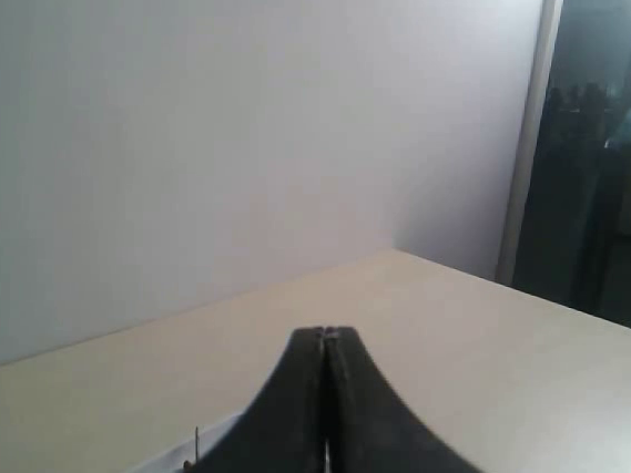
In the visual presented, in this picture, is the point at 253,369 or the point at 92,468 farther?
the point at 253,369

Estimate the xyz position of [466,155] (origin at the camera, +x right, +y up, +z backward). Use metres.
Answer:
(0.362, 0.194, -1.305)

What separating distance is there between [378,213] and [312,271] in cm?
20.2

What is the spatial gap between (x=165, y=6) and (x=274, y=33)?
0.591 ft

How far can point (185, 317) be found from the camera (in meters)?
0.813

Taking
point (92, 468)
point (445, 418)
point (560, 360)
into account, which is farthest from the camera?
point (560, 360)

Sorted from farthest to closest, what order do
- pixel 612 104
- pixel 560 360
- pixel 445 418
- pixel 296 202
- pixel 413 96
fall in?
pixel 612 104, pixel 413 96, pixel 296 202, pixel 560 360, pixel 445 418

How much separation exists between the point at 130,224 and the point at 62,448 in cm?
29.6

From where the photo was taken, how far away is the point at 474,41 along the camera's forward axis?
3.899ft

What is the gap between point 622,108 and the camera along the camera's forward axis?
156.2 cm

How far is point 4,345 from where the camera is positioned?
2.183 feet

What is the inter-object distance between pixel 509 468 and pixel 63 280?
1.818 feet

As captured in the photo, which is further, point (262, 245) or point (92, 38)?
point (262, 245)

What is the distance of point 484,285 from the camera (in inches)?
39.55

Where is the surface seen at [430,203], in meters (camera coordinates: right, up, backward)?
(0.264, 0.076, -1.246)

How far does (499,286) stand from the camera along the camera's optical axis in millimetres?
1003

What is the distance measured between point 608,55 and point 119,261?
1.379 m

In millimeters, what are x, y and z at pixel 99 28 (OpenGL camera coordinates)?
(-251, 242, -635)

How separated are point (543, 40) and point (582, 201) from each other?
0.578m

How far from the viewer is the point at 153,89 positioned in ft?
2.303

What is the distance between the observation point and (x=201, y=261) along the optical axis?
2.747 ft

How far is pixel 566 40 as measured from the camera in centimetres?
137.4

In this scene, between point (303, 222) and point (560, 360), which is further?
point (303, 222)
